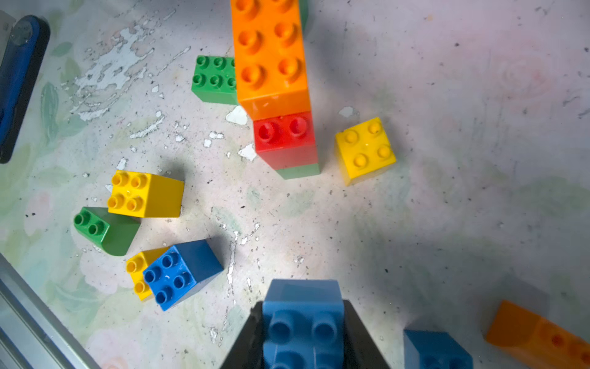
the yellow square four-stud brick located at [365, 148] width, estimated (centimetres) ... 3.5
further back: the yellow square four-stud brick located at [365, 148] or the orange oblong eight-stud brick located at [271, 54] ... yellow square four-stud brick
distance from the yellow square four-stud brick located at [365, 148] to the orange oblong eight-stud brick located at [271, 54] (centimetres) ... 8.1
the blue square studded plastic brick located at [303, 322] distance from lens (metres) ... 0.079
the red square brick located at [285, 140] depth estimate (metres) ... 0.107
